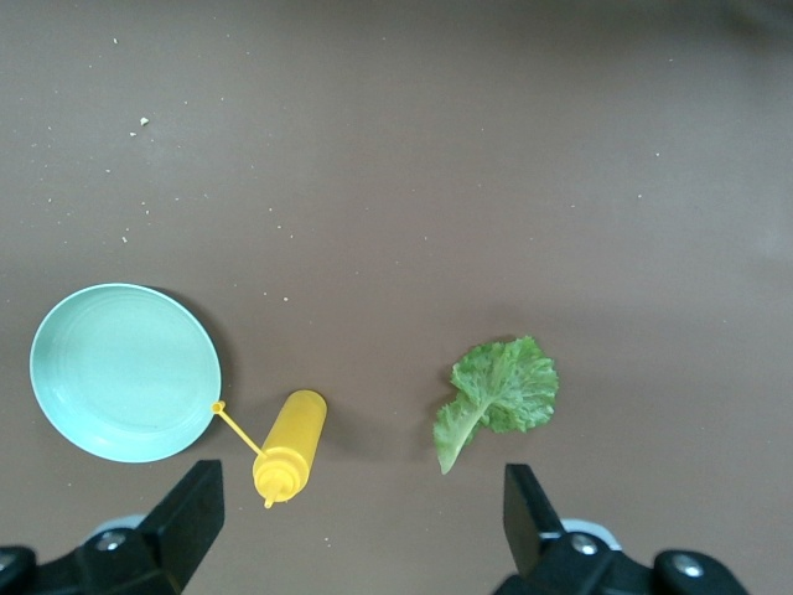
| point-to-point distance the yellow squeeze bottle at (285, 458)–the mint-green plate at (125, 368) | 24.8 centimeters. |
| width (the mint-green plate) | 19.7 centimeters. |
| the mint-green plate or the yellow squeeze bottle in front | The yellow squeeze bottle. |
